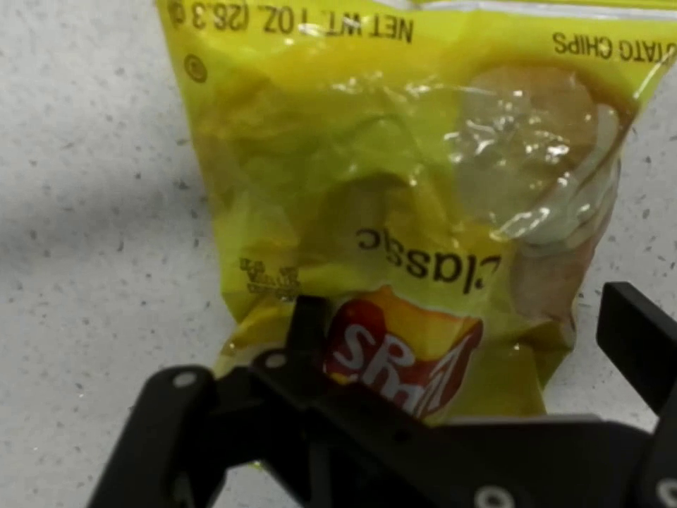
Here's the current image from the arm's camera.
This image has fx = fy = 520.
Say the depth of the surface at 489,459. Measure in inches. Approximately 3.4 in.
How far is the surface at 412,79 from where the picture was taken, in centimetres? Approximately 11.4 cm.
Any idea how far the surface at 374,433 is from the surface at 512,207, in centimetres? Approximately 6.4 cm.
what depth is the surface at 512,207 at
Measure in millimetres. Approximately 120 mm.
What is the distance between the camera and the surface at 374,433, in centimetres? Approximately 8.7 cm.
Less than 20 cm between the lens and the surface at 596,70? Yes.
